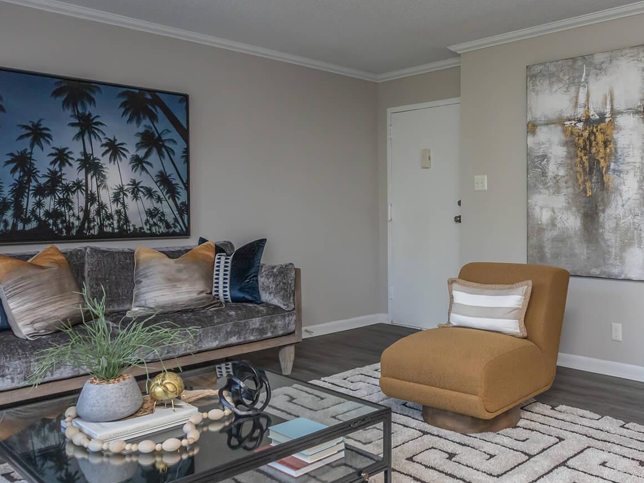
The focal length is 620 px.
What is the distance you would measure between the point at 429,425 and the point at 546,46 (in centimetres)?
280

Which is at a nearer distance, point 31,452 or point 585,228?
point 31,452

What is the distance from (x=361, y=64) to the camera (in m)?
5.61

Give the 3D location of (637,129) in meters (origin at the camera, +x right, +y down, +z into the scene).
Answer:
(2.03, -0.72, 3.70)

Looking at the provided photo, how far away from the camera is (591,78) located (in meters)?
3.94

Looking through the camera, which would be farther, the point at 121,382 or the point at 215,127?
the point at 215,127

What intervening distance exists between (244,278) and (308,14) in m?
1.83

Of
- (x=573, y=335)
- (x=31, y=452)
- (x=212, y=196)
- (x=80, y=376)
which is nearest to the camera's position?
(x=31, y=452)

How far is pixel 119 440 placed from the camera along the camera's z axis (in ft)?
6.82

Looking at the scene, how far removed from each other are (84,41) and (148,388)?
2881 mm

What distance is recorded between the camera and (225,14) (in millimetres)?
4288

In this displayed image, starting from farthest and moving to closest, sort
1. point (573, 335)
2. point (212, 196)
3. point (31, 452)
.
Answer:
point (212, 196)
point (573, 335)
point (31, 452)

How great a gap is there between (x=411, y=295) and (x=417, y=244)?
494mm

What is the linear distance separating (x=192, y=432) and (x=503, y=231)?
3.16 metres

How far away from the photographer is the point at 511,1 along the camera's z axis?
3.74m

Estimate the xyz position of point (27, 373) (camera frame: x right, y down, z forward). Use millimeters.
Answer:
(-1380, 632, 3301)

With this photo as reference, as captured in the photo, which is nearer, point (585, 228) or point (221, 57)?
point (585, 228)

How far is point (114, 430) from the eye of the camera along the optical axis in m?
2.13

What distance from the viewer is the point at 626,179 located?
12.4 ft

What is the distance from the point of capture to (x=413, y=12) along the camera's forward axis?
4043mm

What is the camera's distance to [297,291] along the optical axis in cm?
430

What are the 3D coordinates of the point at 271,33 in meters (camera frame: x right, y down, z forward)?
(-0.34, -1.55, 4.72)

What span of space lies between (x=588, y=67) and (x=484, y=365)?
2318 mm
